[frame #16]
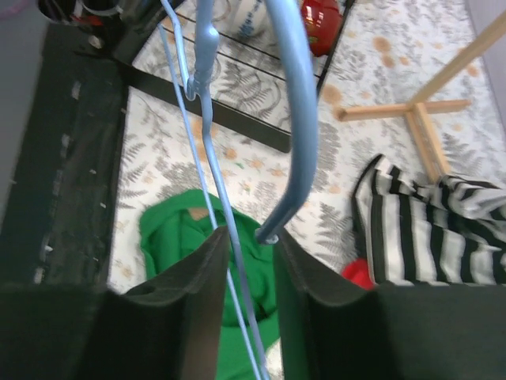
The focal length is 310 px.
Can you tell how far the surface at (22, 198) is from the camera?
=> 15.7 in.
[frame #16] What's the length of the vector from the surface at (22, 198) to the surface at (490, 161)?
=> 30.5 in.
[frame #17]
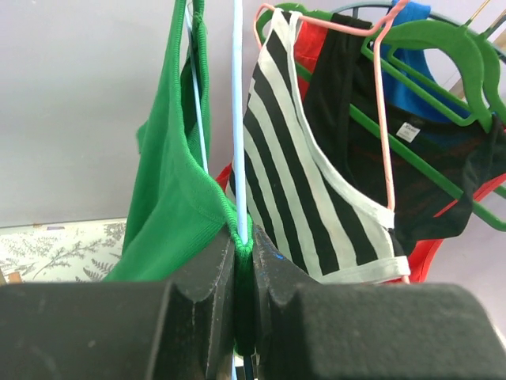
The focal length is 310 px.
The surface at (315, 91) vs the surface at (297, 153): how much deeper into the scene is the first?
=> 3.3 in.
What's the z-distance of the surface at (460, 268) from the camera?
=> 25.5 in.
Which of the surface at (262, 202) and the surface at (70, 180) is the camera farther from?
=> The surface at (70, 180).
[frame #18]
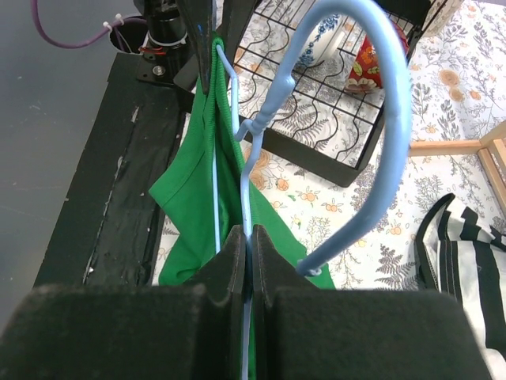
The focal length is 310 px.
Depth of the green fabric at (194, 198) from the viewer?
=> 12.4 in.
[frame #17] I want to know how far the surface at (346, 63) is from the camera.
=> 14.4 in.
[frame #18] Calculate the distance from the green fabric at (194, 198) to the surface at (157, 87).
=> 10.6 in.
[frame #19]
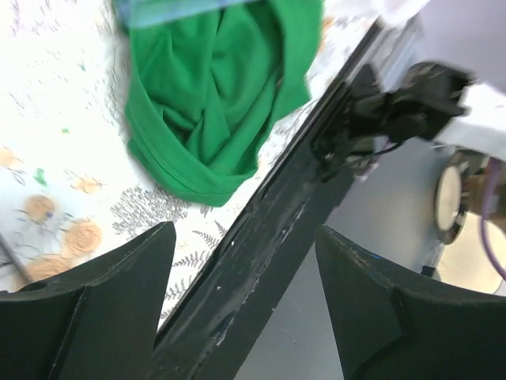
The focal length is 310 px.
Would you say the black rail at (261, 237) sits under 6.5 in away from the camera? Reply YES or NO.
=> NO.
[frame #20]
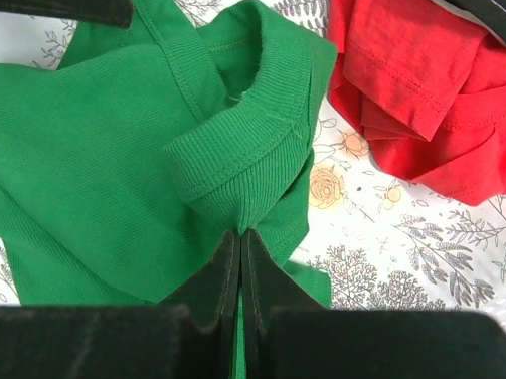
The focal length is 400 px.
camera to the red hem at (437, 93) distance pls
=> 8.3 in.
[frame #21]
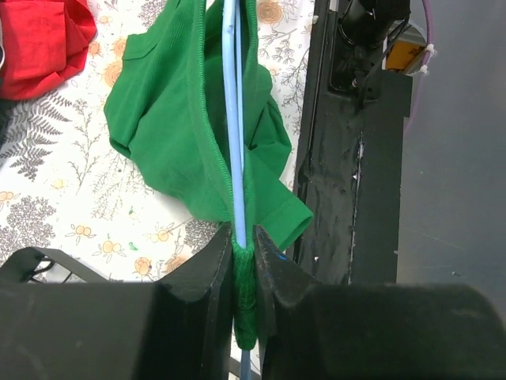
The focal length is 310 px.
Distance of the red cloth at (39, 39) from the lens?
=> 13.5 in.
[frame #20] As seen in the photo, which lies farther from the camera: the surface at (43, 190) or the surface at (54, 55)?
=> The surface at (54, 55).
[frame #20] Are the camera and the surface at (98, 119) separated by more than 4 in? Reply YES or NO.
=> YES.
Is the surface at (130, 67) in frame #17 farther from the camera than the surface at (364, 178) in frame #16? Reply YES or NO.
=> NO.
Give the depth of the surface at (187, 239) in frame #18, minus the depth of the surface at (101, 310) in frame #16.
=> 11.9 in.
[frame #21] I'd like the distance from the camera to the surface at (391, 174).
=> 15.3 in.
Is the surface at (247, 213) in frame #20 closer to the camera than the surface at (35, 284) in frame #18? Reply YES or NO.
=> YES.
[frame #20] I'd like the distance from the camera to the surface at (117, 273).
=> 7.7 in.
